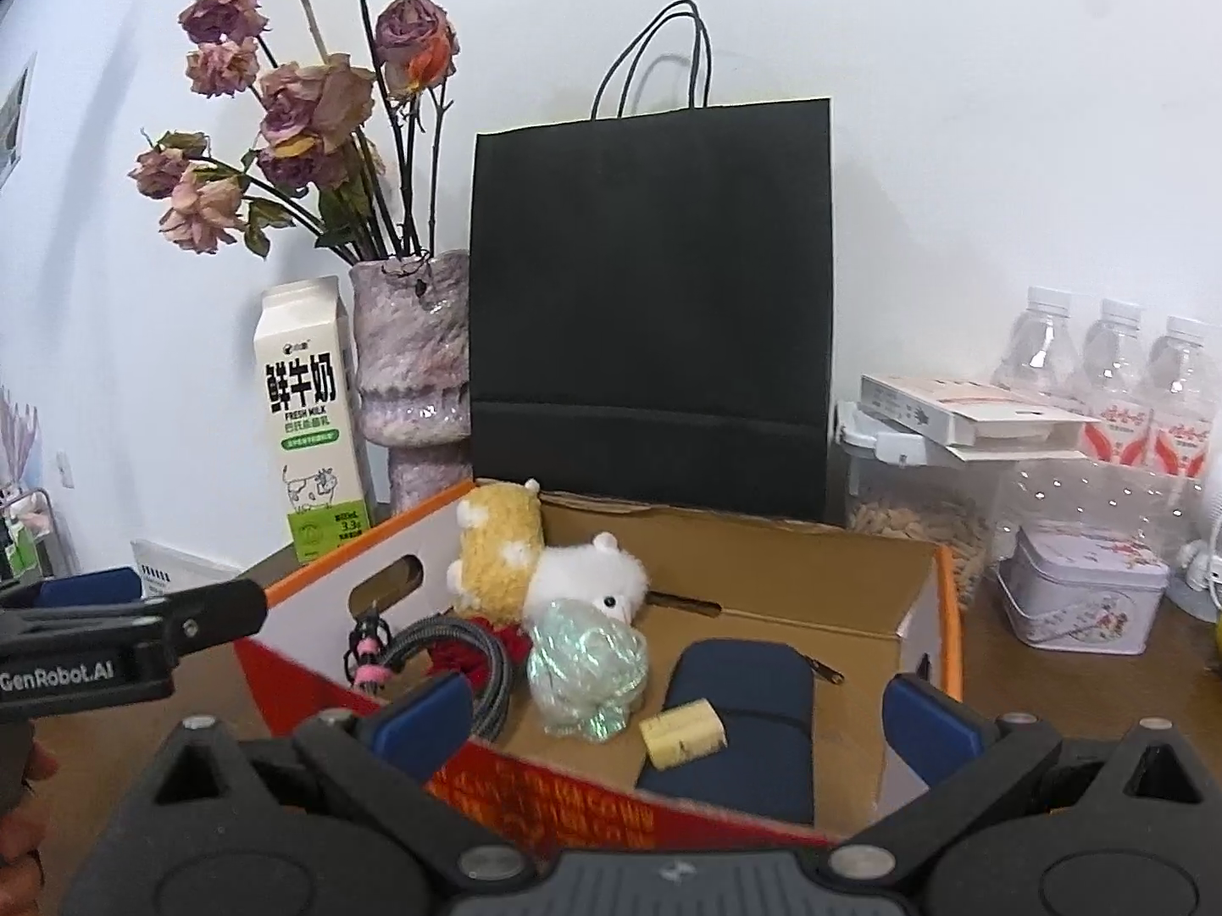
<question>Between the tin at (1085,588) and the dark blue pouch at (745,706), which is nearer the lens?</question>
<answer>dark blue pouch</answer>
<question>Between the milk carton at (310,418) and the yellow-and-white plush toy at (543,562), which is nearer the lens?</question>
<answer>yellow-and-white plush toy</answer>
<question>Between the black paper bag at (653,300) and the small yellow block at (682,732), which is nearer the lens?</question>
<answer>small yellow block</answer>
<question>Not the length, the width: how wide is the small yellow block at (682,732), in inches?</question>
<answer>0.9</answer>
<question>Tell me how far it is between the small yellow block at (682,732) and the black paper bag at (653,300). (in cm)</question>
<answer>25.6</answer>
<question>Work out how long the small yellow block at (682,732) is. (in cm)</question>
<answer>3.3</answer>
